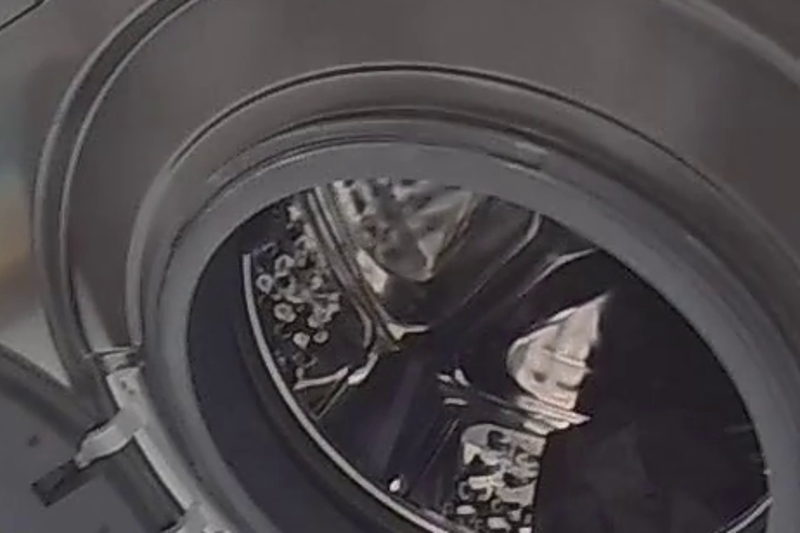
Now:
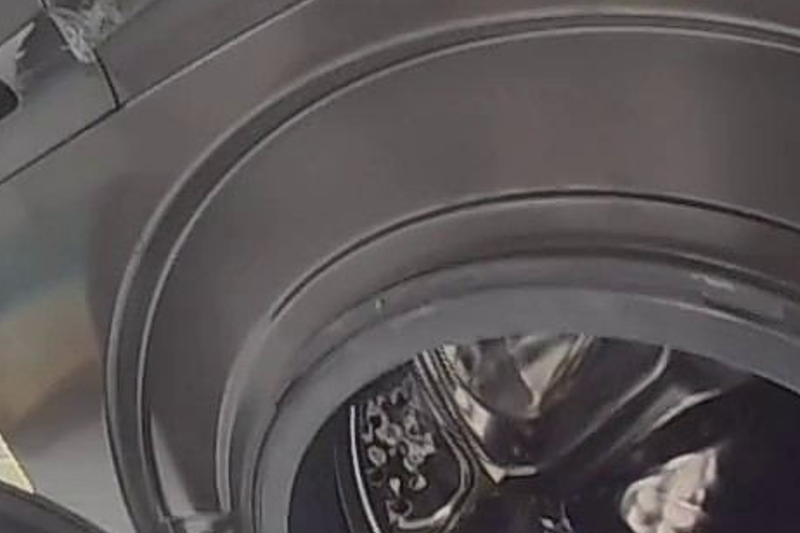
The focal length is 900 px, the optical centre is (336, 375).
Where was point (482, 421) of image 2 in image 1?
[381, 282]
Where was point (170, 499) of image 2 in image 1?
[91, 338]
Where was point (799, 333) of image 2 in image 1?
[565, 178]
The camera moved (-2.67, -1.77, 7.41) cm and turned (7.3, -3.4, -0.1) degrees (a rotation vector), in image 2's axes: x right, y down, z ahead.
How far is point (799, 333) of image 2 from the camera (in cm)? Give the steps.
Same point in image 1: (565, 178)
Lens distortion: too large to triangulate
Depth by eye ≈ 22.0 cm
